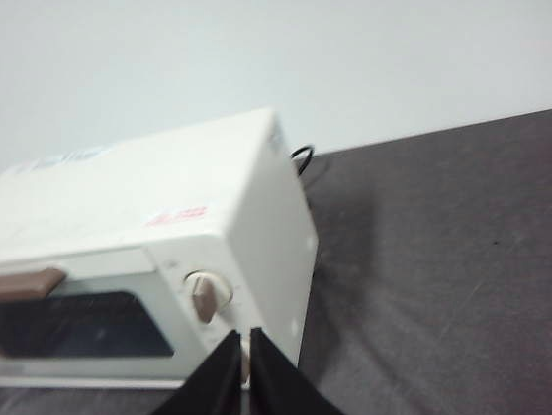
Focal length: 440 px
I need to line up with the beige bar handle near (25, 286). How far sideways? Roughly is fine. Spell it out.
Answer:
Seventeen centimetres left.
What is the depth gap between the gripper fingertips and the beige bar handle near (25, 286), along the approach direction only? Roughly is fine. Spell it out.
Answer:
Twenty centimetres.
